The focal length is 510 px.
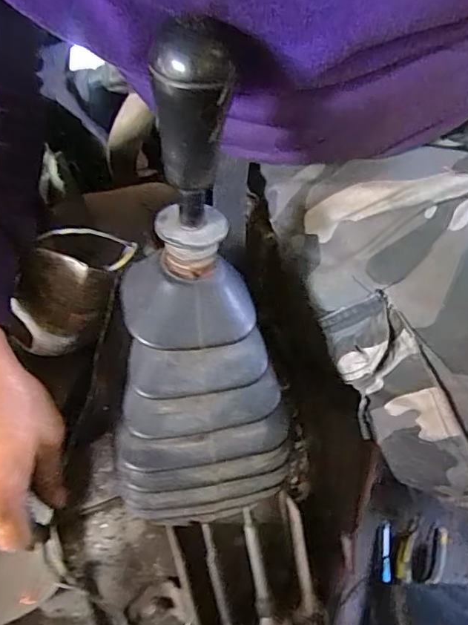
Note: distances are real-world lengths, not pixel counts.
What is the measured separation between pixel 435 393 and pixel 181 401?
176 millimetres

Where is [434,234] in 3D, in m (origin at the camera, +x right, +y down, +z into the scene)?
(0.145, -0.055, 0.366)

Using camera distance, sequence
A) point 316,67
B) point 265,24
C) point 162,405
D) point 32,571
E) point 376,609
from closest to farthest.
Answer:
point 265,24 < point 316,67 < point 162,405 < point 32,571 < point 376,609

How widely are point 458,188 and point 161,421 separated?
0.27 metres

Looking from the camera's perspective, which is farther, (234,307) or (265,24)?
(234,307)

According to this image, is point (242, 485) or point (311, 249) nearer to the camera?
point (242, 485)

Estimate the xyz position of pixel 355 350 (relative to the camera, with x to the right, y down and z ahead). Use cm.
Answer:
(9.1, 3.0, 37.8)

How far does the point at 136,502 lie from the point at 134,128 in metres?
0.43

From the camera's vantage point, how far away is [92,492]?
1.338ft

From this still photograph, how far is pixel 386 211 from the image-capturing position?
1.227 ft

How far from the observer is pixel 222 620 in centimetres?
38.9

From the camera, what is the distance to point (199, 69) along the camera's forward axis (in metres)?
0.24

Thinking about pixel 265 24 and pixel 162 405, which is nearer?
pixel 265 24

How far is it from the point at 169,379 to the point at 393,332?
0.530ft

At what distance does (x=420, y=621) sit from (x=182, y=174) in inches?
19.05

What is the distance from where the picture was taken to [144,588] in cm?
40.6

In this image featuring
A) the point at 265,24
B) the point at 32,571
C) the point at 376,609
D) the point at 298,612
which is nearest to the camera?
the point at 265,24

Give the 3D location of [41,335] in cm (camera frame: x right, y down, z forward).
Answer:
(-15.4, 1.9, 40.5)

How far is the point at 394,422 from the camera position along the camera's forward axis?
37.8 cm

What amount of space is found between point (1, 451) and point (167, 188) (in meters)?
0.41

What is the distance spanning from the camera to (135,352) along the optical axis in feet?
1.13

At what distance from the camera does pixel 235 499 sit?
0.36 meters

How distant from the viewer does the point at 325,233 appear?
0.39 metres
